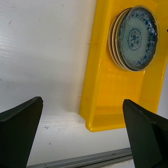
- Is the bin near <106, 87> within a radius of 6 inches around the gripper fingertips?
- No.
